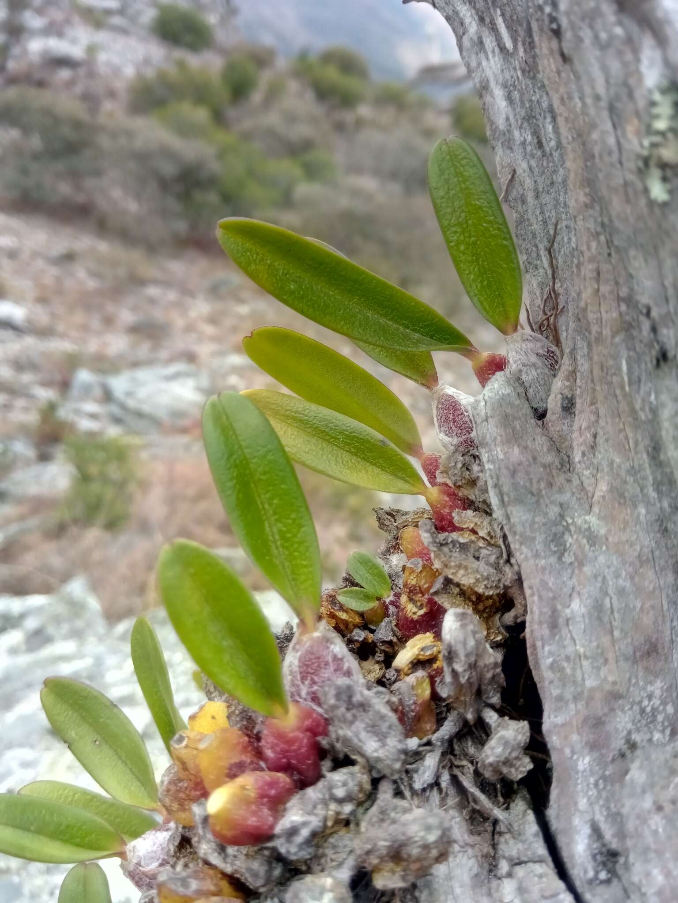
What's the minimum gripper opening that fits around the dried papery sheath at (469,665)? Reply in plain English.
The dried papery sheath at (469,665) has a width of 0.3 inches.

What's the end-to-end length of the dried papery sheath at (469,665)? Reply in plain English.
A ruler laid along the dried papery sheath at (469,665) would read about 0.6 inches.

The green leaf at (334,290) — how wide is it in reality? Reply in plain English.
From the image, the width of the green leaf at (334,290) is estimated at 0.5 inches.

Could you tell me how long the green leaf at (334,290) is in the real world? Reply in plain English.
Judging from the image, the green leaf at (334,290) is about 1.9 inches long.

How wide is the red pseudobulb at (249,807), so I know how far to open the claw? Reply in plain English.
To fit around the red pseudobulb at (249,807), the fingers should spread 0.4 inches.

Please report the distance between the lens and the red pseudobulb at (249,807). Reply in plain English.
Measured from the camera, the red pseudobulb at (249,807) is 4.3 inches away.

Is the green leaf at (334,290) farther from the camera than the dried papery sheath at (469,665), or is it the other way around? Reply in plain English.
Of the green leaf at (334,290) and the dried papery sheath at (469,665), the one sitting further away is the green leaf.

